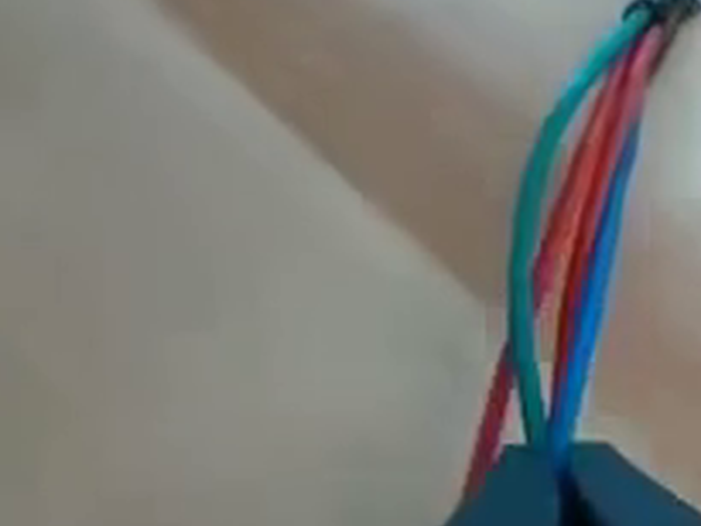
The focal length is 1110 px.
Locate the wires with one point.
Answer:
(552, 404)

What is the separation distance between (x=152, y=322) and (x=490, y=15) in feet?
0.252

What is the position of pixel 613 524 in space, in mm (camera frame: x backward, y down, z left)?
(-83, 20, -20)

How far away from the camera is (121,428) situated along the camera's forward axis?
0.138 metres

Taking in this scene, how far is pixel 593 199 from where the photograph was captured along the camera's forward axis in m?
0.167

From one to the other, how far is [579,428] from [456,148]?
0.047 metres

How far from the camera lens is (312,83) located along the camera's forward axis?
0.168 meters

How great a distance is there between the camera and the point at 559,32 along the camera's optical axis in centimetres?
18.3

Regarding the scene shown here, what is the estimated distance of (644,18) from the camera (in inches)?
7.35

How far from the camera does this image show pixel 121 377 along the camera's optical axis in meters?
0.141

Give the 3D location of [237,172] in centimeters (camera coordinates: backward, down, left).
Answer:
(-15.9, -1.2, 1.5)

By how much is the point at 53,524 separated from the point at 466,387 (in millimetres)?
54

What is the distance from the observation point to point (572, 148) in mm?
171

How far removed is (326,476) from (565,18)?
0.090m

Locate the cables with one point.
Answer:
[572, 220]

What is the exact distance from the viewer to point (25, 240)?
0.148 metres
